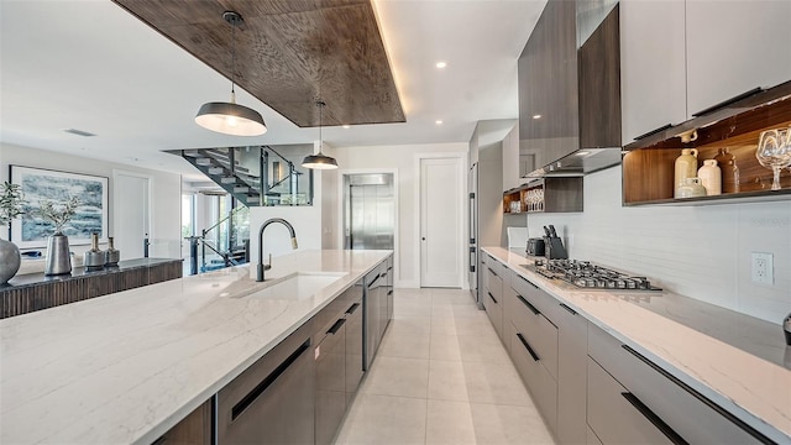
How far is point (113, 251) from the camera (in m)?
2.986
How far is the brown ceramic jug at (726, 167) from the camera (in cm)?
124.3
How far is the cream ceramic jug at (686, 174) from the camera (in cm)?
135.7
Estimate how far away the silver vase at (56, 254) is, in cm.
249.2
